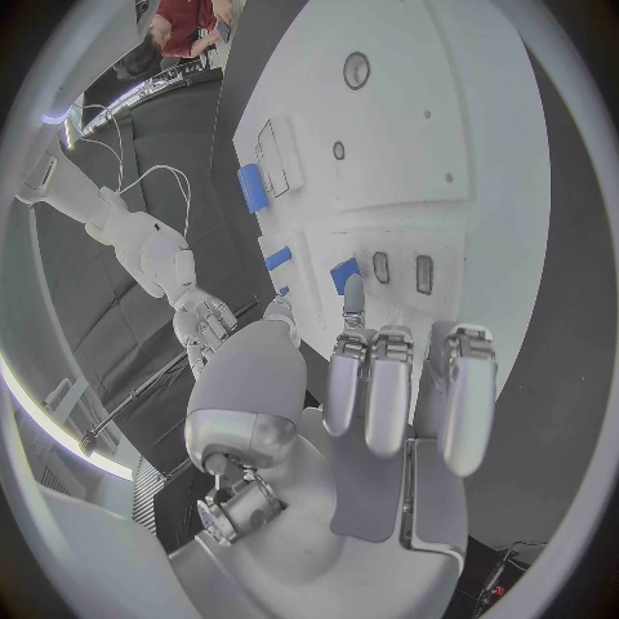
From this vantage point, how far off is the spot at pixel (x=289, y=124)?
14.6 centimeters

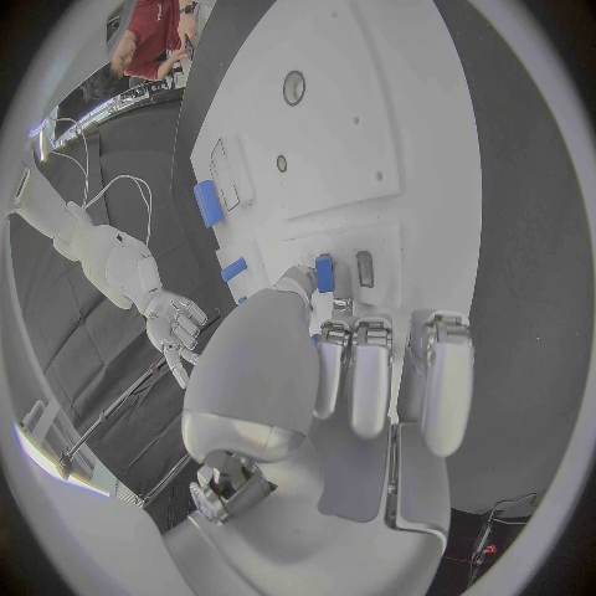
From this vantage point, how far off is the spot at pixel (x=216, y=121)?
16.5 centimeters

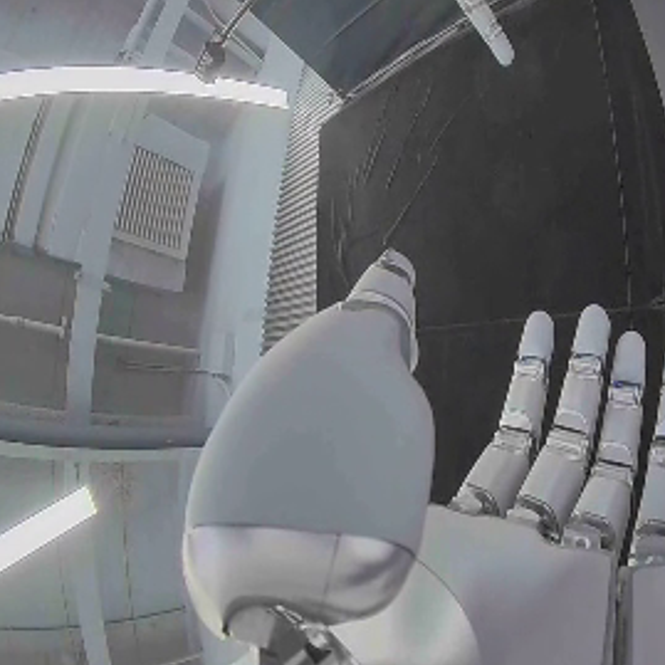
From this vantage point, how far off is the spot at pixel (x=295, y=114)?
189.1 centimeters

